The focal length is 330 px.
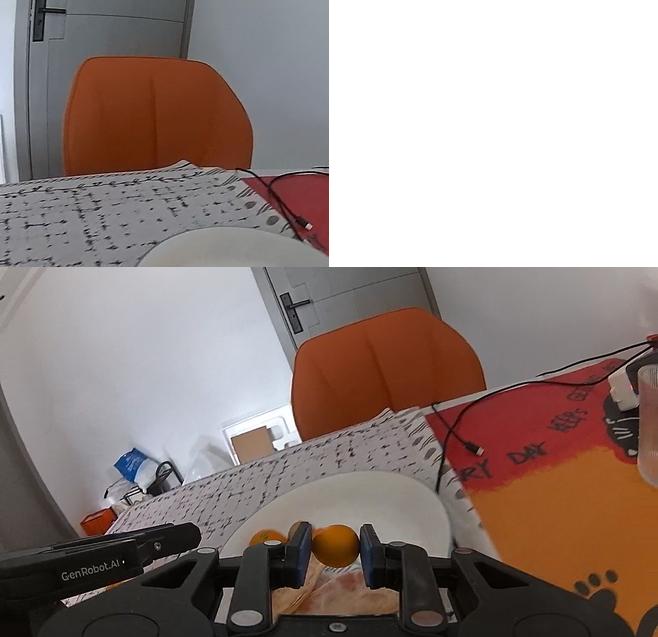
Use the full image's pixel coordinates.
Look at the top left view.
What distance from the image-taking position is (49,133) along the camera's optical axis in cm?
161.9

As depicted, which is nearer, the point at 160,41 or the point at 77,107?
the point at 77,107

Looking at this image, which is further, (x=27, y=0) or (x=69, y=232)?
(x=27, y=0)

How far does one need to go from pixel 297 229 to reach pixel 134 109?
46.9 centimetres

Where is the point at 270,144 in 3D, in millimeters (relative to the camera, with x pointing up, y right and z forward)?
(-32, 390, 1188)

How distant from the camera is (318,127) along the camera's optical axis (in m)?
0.966

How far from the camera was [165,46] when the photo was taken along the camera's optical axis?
1728 mm

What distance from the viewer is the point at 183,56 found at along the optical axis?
177.0 cm

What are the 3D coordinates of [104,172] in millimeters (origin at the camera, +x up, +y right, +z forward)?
(-77, -124, 678)

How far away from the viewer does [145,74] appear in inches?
31.33

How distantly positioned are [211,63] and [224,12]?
0.257 m

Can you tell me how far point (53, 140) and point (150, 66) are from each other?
99.5 cm

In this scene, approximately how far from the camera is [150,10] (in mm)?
1632

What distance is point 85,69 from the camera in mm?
696

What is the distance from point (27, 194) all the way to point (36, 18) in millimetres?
1271

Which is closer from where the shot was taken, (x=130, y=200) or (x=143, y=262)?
(x=143, y=262)

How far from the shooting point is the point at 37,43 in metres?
1.471
